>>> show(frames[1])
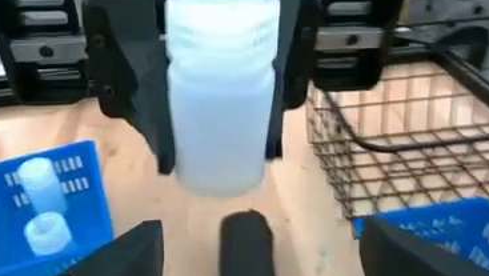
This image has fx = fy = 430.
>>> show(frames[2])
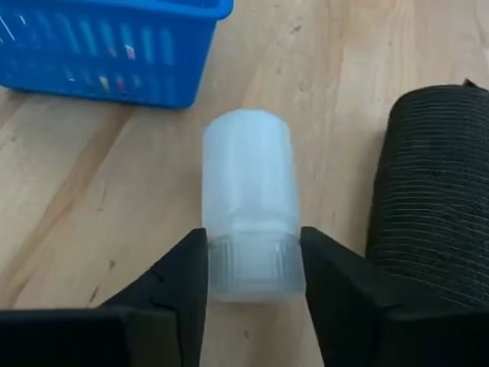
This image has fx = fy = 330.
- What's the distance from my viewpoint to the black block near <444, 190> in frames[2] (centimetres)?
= 12.1
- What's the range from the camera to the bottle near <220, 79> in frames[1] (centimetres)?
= 11.6
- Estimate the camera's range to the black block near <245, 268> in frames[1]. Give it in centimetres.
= 33.0
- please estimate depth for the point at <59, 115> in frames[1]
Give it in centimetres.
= 59.5
